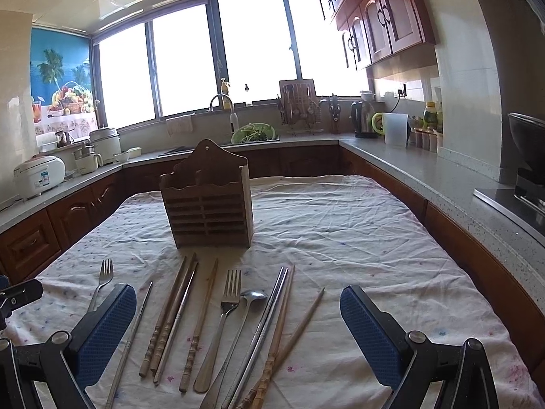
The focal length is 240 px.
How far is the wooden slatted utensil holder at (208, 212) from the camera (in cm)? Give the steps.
Physical span ≈ 19.5 cm
Opposite edges: (201, 141), (209, 247)
Apparent span = √((209 − 201)² + (247 − 141)²) = 106 px
Depth = focal length × physical span / apparent span = 240 × 19.5 / 106 = 44.2 cm
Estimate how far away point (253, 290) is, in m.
0.312
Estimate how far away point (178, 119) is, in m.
1.905
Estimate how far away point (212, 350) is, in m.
0.227
